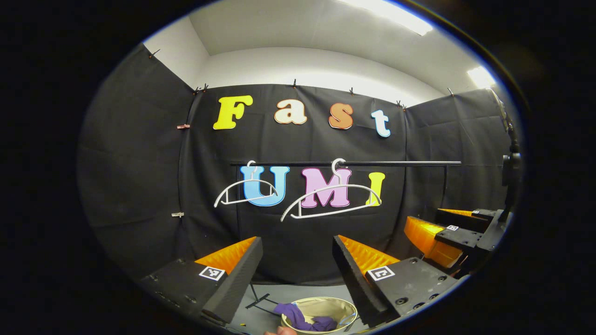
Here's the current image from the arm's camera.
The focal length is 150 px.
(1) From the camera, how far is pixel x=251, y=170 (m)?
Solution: About 0.964 m.
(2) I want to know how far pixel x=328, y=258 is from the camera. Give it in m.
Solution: About 0.971 m.
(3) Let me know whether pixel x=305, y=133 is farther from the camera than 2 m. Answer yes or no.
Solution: No.
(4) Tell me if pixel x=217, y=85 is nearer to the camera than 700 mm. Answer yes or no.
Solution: No.
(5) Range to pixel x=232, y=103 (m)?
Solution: About 0.957 m.
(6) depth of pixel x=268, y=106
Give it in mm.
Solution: About 1008 mm.
